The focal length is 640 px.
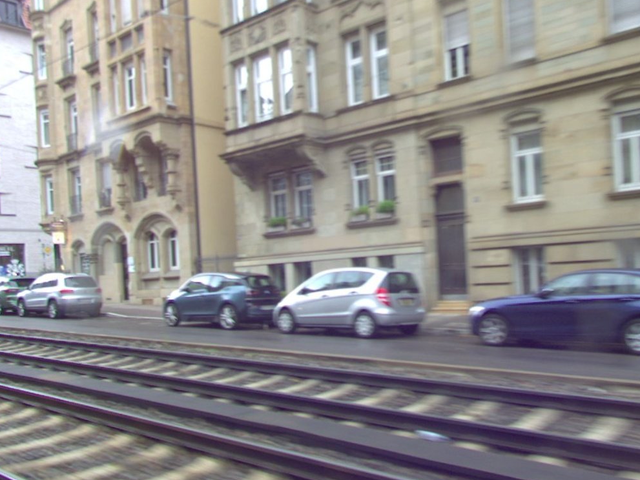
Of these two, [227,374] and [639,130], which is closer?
[227,374]

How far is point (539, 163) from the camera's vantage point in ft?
55.7

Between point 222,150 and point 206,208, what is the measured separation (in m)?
2.62

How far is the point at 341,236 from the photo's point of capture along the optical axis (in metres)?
20.7

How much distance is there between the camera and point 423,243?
61.2 ft

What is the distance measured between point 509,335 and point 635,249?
554cm

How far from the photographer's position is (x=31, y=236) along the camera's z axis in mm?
49200

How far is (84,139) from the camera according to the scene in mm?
32181

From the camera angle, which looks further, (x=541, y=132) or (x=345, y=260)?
(x=345, y=260)

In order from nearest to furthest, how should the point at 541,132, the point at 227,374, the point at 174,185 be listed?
the point at 227,374, the point at 541,132, the point at 174,185

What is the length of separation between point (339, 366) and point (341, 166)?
12297 millimetres

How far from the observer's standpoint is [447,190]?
18.6 metres

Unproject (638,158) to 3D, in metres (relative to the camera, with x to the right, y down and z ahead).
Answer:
(7.49, -1.86, 14.97)

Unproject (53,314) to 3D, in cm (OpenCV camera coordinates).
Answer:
(-998, 272, 2446)

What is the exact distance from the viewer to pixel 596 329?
10693mm

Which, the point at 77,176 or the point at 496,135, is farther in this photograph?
the point at 77,176

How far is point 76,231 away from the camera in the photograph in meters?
32.9

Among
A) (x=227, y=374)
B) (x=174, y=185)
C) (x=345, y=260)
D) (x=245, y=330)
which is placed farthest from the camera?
(x=174, y=185)

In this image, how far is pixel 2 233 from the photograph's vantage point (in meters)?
47.6

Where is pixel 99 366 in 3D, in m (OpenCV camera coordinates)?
(-3.84, 2.15, 11.29)

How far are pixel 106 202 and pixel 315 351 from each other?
2243 centimetres

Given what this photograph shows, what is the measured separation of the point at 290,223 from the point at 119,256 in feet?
39.8

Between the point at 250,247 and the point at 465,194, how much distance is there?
9.01 m
